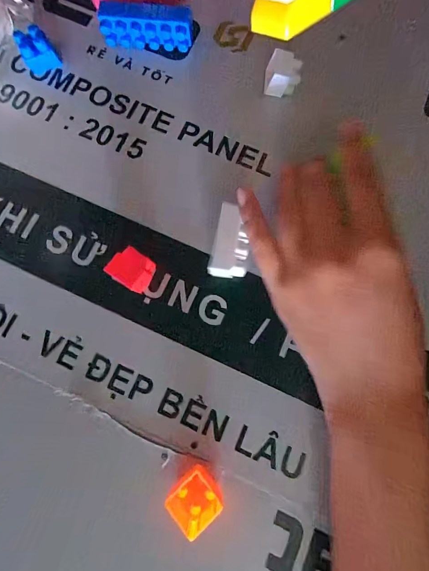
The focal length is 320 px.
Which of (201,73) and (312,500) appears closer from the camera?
(312,500)

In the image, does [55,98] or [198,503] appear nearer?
[198,503]

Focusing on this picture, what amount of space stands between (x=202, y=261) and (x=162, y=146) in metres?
0.08

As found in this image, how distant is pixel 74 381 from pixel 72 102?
176 mm

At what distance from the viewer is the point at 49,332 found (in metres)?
0.19

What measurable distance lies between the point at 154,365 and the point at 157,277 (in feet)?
0.16

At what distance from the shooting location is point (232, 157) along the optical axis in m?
0.20

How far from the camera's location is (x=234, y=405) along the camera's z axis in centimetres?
18.4

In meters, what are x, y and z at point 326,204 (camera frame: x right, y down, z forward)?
(0.056, -0.041, 0.151)

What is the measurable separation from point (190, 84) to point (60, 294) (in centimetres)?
15.8

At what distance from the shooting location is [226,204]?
0.573 feet

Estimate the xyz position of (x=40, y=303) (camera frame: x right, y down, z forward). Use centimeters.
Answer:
(-10.0, 0.9, 19.4)

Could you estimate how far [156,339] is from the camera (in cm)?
18.9

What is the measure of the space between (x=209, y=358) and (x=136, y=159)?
131 millimetres

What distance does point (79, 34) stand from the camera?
207 mm

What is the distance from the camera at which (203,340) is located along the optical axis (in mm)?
188

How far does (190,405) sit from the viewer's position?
0.609 ft

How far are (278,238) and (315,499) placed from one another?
13.6 cm

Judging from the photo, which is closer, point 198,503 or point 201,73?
point 198,503

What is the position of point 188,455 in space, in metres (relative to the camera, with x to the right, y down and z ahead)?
(-0.012, 0.088, 0.182)

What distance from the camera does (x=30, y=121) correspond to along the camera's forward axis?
0.20 m
